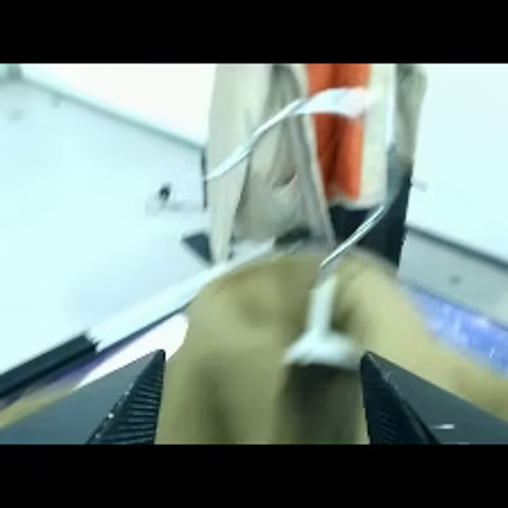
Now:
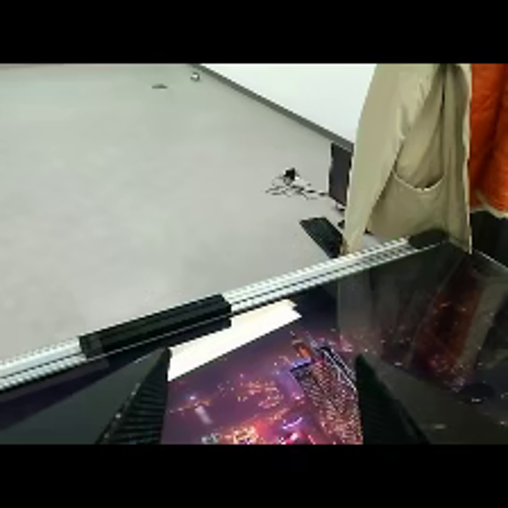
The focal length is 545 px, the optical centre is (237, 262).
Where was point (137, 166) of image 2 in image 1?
[2, 203]
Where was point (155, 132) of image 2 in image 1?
[19, 166]
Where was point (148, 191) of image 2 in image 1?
[17, 228]
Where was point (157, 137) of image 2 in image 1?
[22, 170]
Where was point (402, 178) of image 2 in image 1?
[258, 181]
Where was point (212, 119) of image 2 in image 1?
[79, 145]
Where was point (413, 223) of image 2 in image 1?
[277, 224]
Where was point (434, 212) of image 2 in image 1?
[293, 211]
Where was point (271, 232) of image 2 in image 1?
[151, 252]
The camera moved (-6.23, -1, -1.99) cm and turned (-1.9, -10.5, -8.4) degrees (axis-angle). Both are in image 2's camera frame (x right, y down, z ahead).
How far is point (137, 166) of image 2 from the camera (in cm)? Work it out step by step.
Same point in image 1: (2, 203)
Lens distortion: small
Corrected for the turn = (2, 203) rotated by (1.9, 10.5, 8.4) degrees = (123, 164)
Disparity in x = 123 - 137 = -14 px
Pixels from centre = 123 - 237 = -114 px
Depth = (focal length × move right - pixels from centre × move ahead) / disparity = (545 × (-6.23) - (-114) × (-1.99)) / (-14) = (-3395.35 - 226.86) / (-14) = -3622.21 / (-14) = 258.7 cm
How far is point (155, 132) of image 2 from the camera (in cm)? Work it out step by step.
Same point in image 1: (19, 166)
Lens distortion: small
Corrected for the turn = (19, 166) rotated by (1.9, 10.5, 8.4) degrees = (143, 130)
Disparity in x = 143 - 155 = -12 px
Pixels from centre = 143 - 237 = -94 px
Depth = (focal length × move right - pixels from centre × move ahead) / disparity = (545 × (-6.23) - (-94) × (-1.99)) / (-12) = (-3395.35 - 187.06) / (-12) = -3582.41 / (-12) = 298.5 cm
